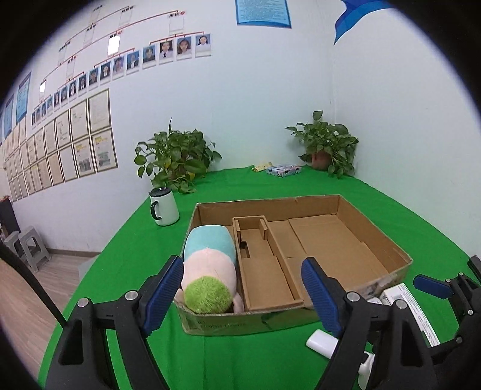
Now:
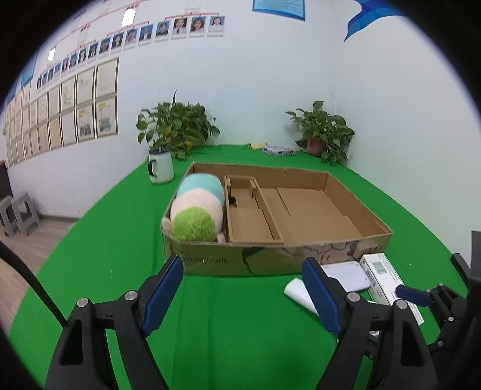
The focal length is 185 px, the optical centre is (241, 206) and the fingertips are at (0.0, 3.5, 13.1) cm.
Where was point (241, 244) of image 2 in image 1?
[259, 311]
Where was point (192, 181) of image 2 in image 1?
[199, 237]
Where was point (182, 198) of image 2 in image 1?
[190, 262]
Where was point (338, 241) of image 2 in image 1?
[361, 286]
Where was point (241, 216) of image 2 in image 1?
[256, 269]
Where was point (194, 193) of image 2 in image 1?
[203, 255]
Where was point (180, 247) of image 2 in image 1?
[196, 318]
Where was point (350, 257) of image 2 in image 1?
[371, 295]
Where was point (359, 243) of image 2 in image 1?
[380, 281]
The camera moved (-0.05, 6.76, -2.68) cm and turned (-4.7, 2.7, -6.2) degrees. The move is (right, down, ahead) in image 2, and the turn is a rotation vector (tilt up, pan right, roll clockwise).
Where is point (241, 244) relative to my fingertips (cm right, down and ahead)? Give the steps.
Same point in image 1: (259, 311)
Lens distortion: too large to triangulate
Depth by eye ≈ 24.8 cm
Right of the camera = (x - centre x) × depth / focal length = (241 - 241) × 24.8 / 185 = 0.0 cm
Down from the camera = (y - centre y) × depth / focal length = (244 - 206) × 24.8 / 185 = 5.1 cm
Offset = (right, down, depth) - fingertips = (0.0, 5.1, 24.8) - (0.0, 3.5, 13.1) = (0.0, 1.6, 11.7) cm
Between the fingers? no
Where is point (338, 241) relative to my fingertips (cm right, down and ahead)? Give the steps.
Same point in image 1: (361, 286)
Lens distortion: too large to triangulate
Depth by eye ≈ 26.4 cm
Right of the camera ≈ 15.6 cm
Down from the camera ≈ 5.5 cm
Offset = (right, down, depth) - fingertips = (15.6, 5.5, 26.4) - (0.0, 3.5, 13.1) = (15.6, 2.0, 13.3) cm
Between the fingers? no
